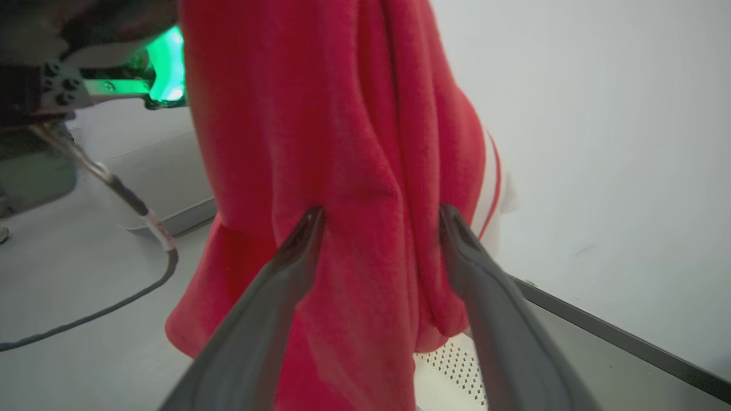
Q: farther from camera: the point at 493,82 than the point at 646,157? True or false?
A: True
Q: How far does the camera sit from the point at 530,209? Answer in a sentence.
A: Measured from the camera, the point at 530,209 is 20.2 inches away.
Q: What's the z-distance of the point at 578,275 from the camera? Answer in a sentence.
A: Along the camera's viewing axis, the point at 578,275 is 19.5 inches out.
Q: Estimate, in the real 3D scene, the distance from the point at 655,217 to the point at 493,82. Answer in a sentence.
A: Going straight from the point at 655,217 to the point at 493,82 covers 12.2 inches.
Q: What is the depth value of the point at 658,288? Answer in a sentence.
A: In camera coordinates, the point at 658,288 has a depth of 16.2 inches.
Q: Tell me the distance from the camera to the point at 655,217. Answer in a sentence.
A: The point at 655,217 has a depth from the camera of 15.2 inches.
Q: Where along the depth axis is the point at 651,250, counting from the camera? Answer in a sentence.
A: Relative to the camera, the point at 651,250 sits at a depth of 15.9 inches.
